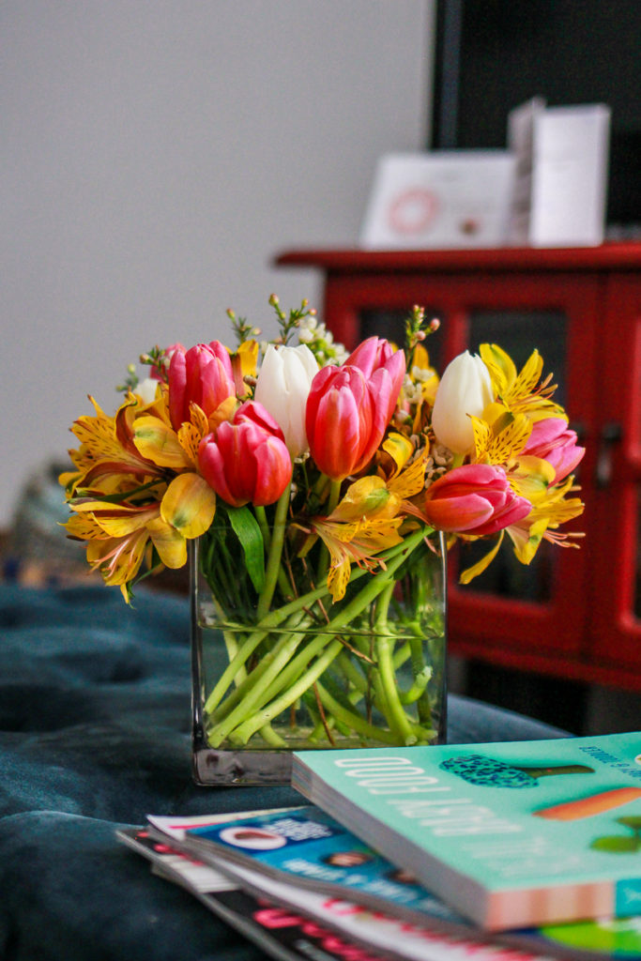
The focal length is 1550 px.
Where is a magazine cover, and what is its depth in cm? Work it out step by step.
Position in the image: (307, 859)
Endpoints: (151, 816), (465, 922)
Size in the image = √((465 − 151)² + (922 − 816)²) = 331 px
Actual size ≈ 15.7 cm
Distance from the camera = focal length × actual size ÷ size in the image = 1550 × 15.7 ÷ 331 = 73.5 cm
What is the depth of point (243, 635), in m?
0.900
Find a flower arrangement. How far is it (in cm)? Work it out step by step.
Position in the image: (318, 509)
Endpoints: (72, 535), (572, 470)
Size in the image = √((572 − 72)² + (535 − 470)²) = 504 px
Actual size ≈ 28.5 cm
Distance from the camera = focal length × actual size ÷ size in the image = 1550 × 28.5 ÷ 504 = 87.6 cm
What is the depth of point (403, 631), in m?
0.902
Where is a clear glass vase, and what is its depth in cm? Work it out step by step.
Position in the image: (313, 661)
Endpoints: (192, 696), (444, 624)
Size in the image = √((444 − 192)² + (696 − 624)²) = 262 px
Actual size ≈ 15.2 cm
Distance from the camera = focal length × actual size ÷ size in the image = 1550 × 15.2 ÷ 262 = 89.9 cm
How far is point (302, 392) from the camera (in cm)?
86.0
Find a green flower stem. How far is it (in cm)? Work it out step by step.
Position in the image: (308, 654)
Endpoints: (217, 745), (423, 531)
Size in the image = √((423 − 217)² + (745 − 531)²) = 297 px
Actual size ≈ 17.0 cm
Distance from the camera = focal length × actual size ÷ size in the image = 1550 × 17.0 ÷ 297 = 88.7 cm
